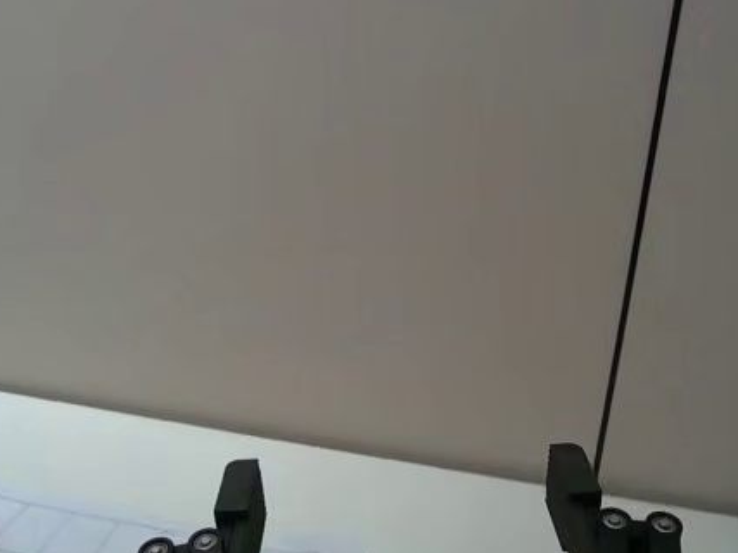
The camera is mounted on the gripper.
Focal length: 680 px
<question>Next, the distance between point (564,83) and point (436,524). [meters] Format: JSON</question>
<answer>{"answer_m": 0.282}</answer>
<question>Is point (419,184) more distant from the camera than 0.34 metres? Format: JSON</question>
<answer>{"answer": true}</answer>
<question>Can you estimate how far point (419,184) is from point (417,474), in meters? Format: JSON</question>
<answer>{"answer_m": 0.199}</answer>
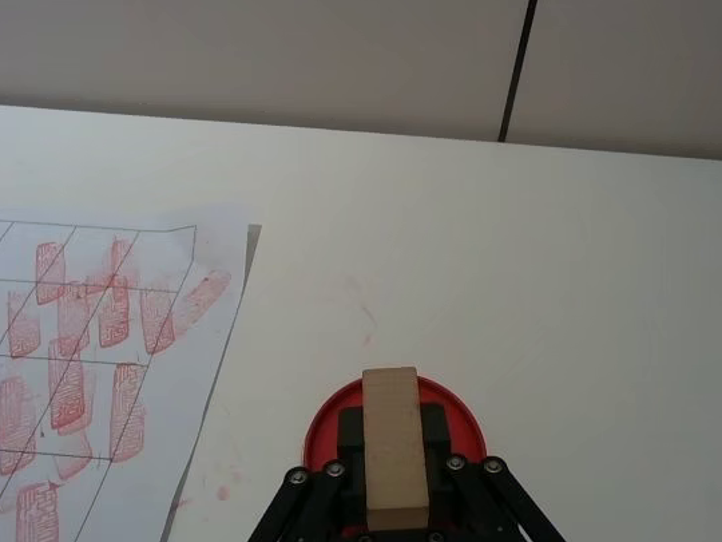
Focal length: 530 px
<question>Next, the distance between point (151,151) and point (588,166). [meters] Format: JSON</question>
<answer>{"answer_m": 0.264}</answer>
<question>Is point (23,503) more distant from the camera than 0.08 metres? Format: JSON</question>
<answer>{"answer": true}</answer>
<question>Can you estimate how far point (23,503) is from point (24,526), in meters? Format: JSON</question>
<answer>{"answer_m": 0.009}</answer>
